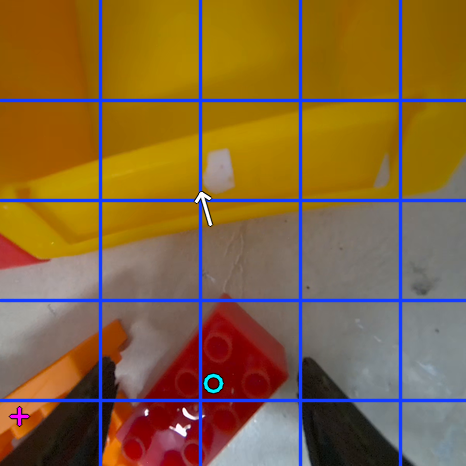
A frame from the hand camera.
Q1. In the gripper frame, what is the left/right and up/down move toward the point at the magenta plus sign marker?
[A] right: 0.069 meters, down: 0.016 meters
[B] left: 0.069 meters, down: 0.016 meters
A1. [B] left: 0.069 meters, down: 0.016 meters

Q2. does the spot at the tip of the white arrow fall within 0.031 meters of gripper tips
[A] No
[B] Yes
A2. [A] No

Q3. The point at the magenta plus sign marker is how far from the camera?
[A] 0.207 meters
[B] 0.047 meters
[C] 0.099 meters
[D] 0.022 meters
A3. [C] 0.099 meters

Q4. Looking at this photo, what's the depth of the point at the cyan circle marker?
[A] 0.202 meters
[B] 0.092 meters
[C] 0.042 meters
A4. [B] 0.092 meters

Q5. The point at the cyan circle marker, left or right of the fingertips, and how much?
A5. right: 0.003 meters

